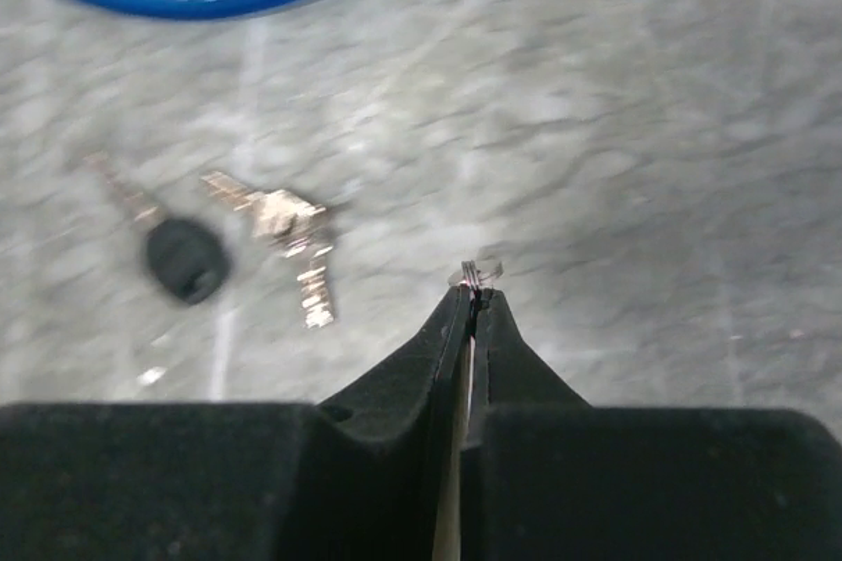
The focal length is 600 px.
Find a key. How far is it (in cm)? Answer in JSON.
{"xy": [186, 261], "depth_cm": 19.9}
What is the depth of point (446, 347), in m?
0.101
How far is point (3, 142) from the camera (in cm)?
20.5
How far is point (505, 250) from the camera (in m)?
0.189
